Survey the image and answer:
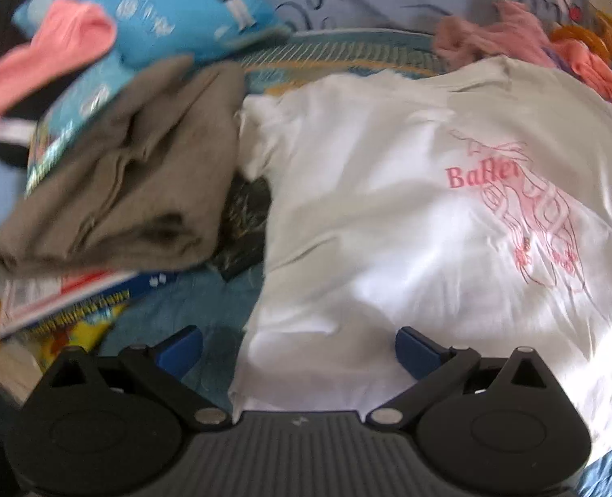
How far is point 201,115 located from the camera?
0.259 m

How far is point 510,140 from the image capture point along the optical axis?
0.218 meters

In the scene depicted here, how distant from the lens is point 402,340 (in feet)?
0.405

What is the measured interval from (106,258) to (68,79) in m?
0.304

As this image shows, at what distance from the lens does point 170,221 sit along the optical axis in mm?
156

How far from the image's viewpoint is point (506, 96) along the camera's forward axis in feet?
0.768

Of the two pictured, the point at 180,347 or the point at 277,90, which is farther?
the point at 277,90

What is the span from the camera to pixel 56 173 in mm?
170

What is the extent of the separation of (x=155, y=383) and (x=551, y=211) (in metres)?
0.263

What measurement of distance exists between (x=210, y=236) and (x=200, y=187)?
0.031 m

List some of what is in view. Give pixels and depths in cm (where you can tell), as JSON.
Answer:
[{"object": "folded brown garment", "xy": [121, 185], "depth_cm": 19.7}, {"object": "white T-shirt", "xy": [392, 193]}]

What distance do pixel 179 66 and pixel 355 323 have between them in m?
0.358

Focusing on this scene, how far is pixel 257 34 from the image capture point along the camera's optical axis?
1.441 feet

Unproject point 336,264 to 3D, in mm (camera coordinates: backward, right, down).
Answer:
(-150, 15, 8)

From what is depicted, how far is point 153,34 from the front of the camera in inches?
13.27

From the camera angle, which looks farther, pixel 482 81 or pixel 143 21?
pixel 143 21

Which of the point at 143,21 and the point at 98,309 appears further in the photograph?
the point at 143,21

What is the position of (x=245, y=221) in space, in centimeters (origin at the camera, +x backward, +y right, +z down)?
(-19.4, -3.9, -1.8)
